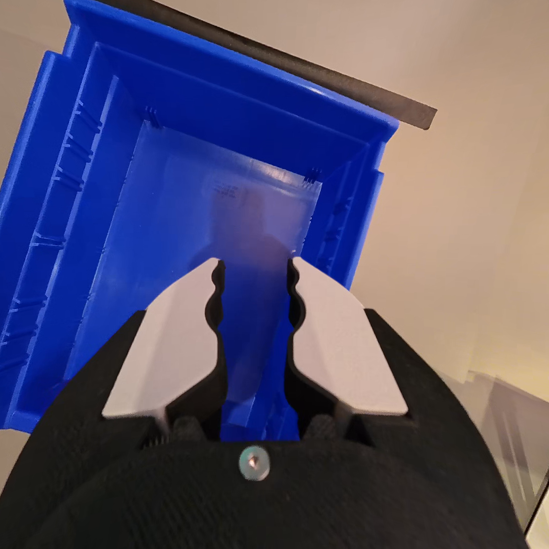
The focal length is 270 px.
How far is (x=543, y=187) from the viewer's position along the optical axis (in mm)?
350

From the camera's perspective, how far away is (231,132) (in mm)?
231

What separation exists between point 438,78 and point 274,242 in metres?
0.245

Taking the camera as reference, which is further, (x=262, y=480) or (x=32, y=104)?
(x=32, y=104)

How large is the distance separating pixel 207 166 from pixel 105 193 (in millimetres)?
94

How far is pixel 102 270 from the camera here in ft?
0.799

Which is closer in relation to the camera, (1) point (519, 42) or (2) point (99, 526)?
(2) point (99, 526)

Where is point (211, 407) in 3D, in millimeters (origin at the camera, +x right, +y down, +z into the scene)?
(-19, 38, 75)

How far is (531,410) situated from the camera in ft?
1.165

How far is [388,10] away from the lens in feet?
0.932

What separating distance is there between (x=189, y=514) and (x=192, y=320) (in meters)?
0.053

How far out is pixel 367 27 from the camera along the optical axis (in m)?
0.281

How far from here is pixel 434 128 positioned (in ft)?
0.965

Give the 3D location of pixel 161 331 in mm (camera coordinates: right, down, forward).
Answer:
(-37, 18, 83)

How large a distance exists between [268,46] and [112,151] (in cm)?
18.5

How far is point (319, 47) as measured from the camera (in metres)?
0.274

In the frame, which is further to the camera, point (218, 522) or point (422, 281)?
point (422, 281)

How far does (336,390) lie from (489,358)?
0.377 m

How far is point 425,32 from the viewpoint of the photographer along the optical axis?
0.953ft

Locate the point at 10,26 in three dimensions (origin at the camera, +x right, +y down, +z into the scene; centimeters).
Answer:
(-24.2, -22.5, 22.9)

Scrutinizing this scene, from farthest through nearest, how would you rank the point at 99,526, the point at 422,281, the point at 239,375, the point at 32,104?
the point at 422,281, the point at 239,375, the point at 32,104, the point at 99,526

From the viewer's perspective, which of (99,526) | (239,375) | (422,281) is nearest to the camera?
(99,526)

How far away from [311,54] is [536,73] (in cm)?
24.9
